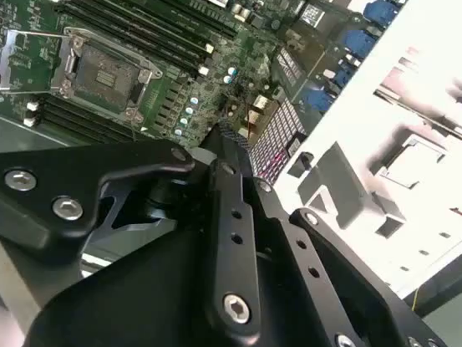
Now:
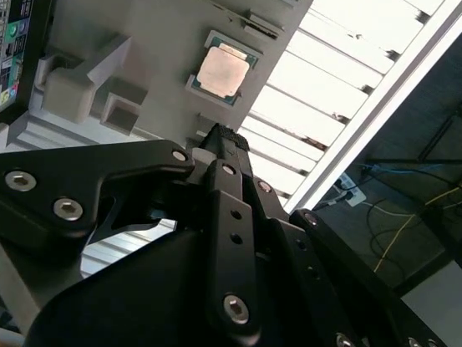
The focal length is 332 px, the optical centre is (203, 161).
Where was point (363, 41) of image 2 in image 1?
out of view
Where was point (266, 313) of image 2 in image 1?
on the gripper
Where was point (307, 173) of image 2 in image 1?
[450, 236]
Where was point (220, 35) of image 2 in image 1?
[418, 138]
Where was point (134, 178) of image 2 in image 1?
on the gripper
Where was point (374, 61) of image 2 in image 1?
out of view
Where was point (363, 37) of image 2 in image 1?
out of view
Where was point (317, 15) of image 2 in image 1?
out of view
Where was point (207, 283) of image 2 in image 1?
on the gripper
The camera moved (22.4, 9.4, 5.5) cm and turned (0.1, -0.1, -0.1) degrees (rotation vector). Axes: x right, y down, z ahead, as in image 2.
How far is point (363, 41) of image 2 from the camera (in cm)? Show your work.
In image 1: out of view, so can't triangulate
Estimated depth ≈ 32.7 cm
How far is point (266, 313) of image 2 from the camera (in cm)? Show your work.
In image 1: it moves with the camera, so can't triangulate
Estimated depth ≈ 7.6 cm
